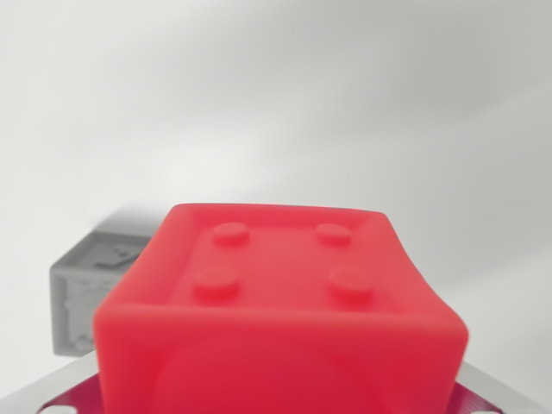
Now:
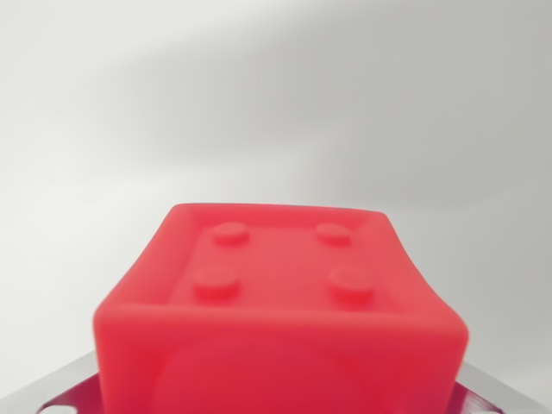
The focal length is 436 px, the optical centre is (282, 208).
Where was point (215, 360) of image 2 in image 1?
moved
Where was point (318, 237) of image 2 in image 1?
moved
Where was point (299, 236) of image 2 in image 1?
moved
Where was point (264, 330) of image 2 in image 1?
moved
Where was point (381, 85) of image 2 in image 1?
out of view
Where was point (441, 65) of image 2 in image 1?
out of view
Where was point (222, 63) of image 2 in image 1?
out of view
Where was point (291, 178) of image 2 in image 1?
out of view
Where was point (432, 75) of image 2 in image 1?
out of view
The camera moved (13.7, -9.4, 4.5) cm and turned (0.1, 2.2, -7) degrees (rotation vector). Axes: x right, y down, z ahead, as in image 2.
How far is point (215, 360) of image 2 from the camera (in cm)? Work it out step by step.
Same point in image 1: it moved, so can't triangulate
Estimated depth ≈ 6.7 cm
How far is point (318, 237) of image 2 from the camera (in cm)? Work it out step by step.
Same point in image 1: it moved, so can't triangulate
Estimated depth ≈ 9.2 cm
